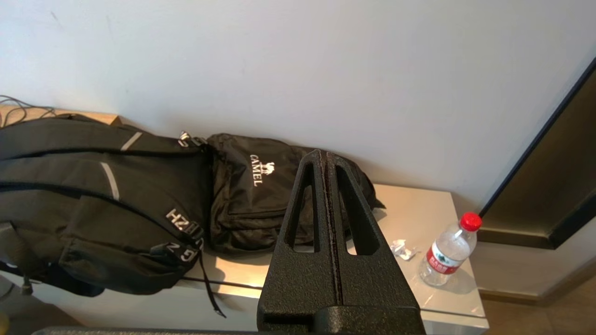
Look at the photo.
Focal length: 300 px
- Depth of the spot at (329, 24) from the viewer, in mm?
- 559 mm, roughly.
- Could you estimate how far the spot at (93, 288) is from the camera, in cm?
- 54.8 cm or so.
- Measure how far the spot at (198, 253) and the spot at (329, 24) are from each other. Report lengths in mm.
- Estimated: 481 mm.
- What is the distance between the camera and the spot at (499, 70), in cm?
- It's roughly 57.9 cm from the lens.
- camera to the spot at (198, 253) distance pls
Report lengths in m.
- Somewhere near 0.541 m.
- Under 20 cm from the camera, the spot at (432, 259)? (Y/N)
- N
